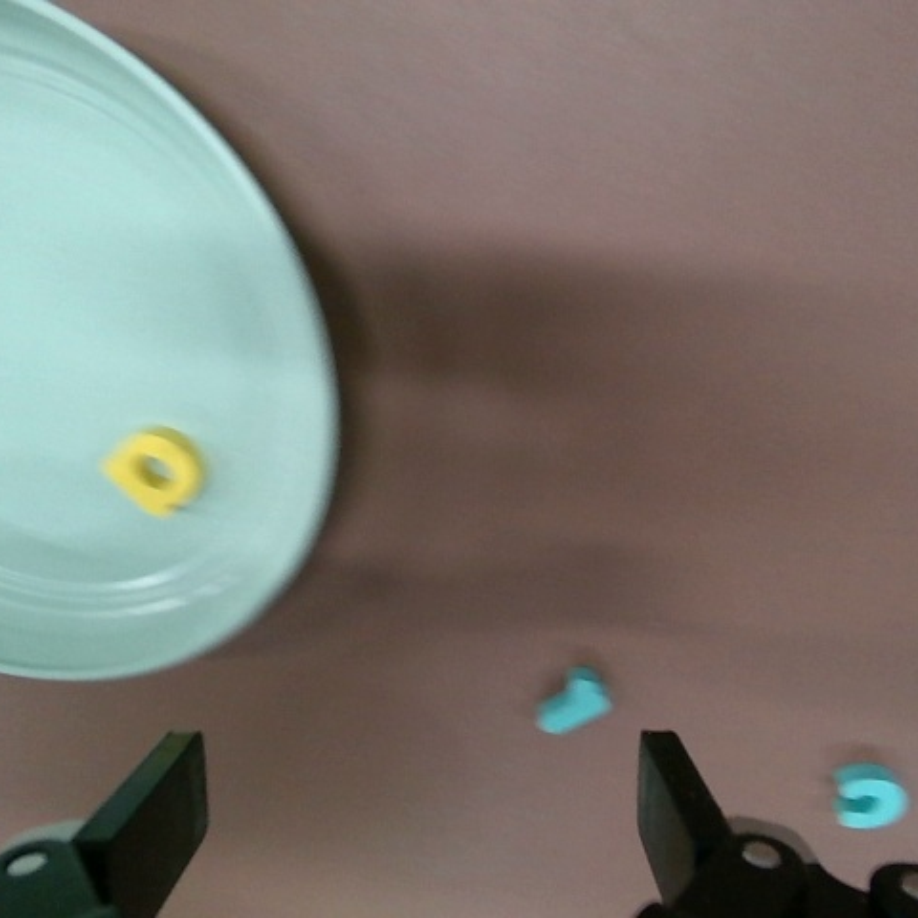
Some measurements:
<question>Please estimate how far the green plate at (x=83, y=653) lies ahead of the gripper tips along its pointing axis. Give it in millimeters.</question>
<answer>75</answer>
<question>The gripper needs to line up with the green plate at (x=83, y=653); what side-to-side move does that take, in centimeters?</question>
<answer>left: 11.6</answer>
